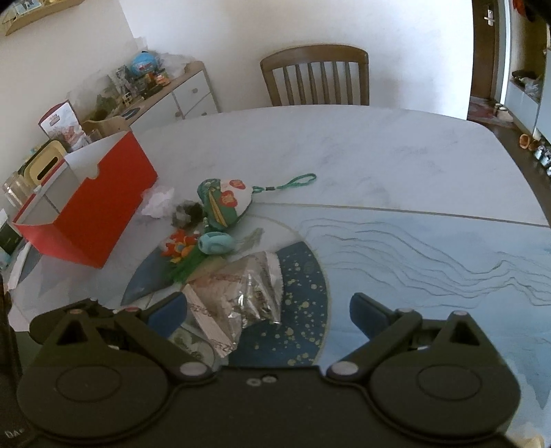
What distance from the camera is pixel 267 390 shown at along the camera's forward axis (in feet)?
0.165

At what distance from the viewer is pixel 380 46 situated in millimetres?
782

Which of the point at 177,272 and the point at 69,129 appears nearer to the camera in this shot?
the point at 177,272

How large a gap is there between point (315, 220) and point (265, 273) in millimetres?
102

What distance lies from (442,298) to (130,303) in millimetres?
335

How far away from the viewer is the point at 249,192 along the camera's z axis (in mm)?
304

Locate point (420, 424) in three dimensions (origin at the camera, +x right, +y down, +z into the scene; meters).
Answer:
(0.030, 0.037, 0.034)

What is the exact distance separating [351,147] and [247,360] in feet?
1.048

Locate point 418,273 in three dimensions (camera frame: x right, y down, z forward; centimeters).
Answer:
(14.2, 3.6, 21.5)

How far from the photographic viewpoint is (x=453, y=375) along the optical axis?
0.045m

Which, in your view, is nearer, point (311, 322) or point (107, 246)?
point (311, 322)

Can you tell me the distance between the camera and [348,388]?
0.163ft

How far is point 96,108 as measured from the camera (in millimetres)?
762

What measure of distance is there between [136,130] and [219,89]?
591mm

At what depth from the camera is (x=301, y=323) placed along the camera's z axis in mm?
215

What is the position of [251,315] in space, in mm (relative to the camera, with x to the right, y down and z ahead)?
(-15, 63, 193)

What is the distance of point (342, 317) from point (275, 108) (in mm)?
459

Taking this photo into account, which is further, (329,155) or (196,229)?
(329,155)

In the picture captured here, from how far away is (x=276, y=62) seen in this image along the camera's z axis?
88.5 centimetres

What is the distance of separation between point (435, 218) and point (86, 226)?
44.5 cm

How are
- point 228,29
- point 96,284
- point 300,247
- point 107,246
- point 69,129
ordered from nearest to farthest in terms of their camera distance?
point 300,247
point 96,284
point 107,246
point 69,129
point 228,29

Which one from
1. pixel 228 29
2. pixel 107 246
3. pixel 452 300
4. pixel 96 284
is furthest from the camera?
pixel 228 29

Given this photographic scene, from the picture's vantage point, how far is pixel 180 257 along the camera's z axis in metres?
0.283
